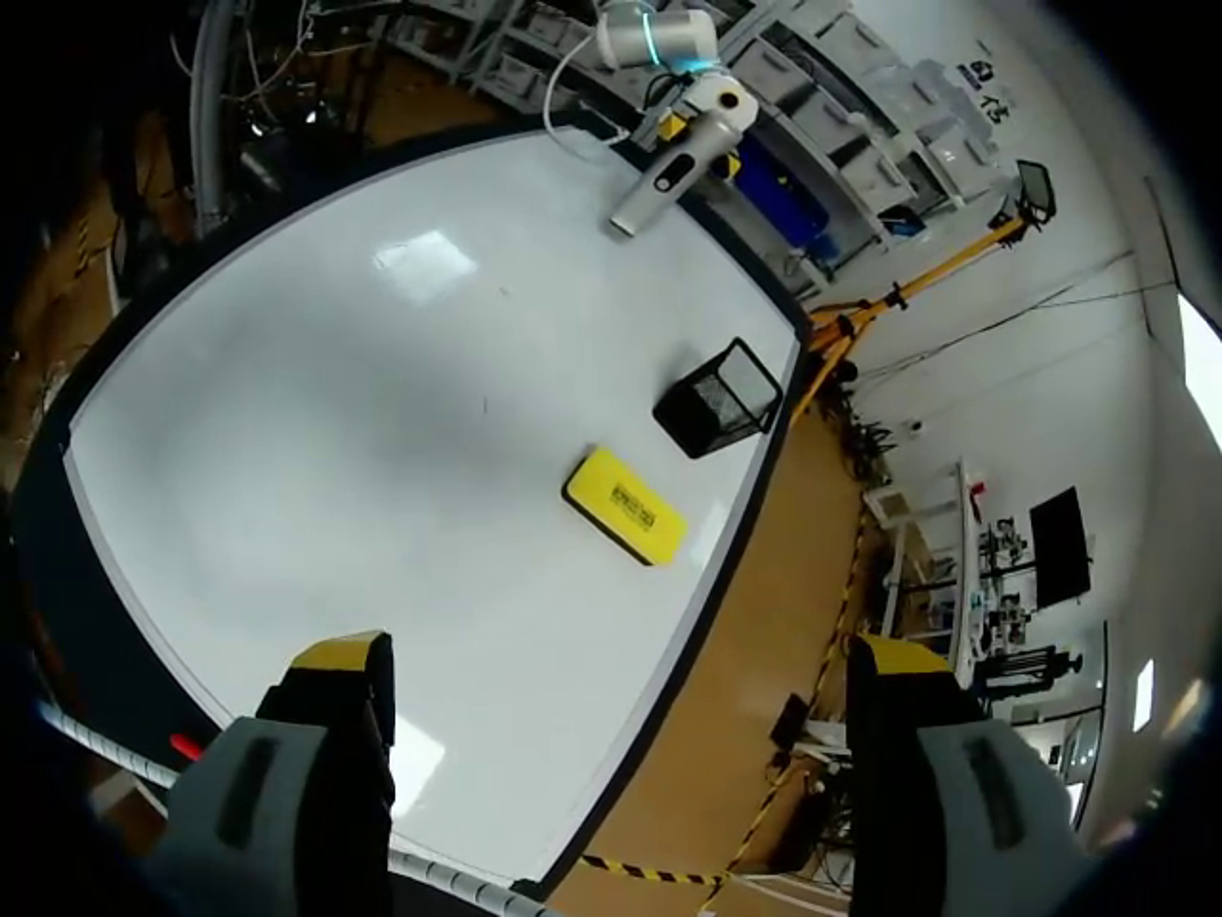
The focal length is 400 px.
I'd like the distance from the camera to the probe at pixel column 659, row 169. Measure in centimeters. About 33.9 cm
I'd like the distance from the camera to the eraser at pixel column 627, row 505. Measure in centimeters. About 33.6 cm
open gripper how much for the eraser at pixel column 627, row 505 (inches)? About 2.1 in
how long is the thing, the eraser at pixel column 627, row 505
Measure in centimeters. About 11.6 cm
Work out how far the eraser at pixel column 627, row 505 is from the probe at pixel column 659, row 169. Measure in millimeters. About 348 mm
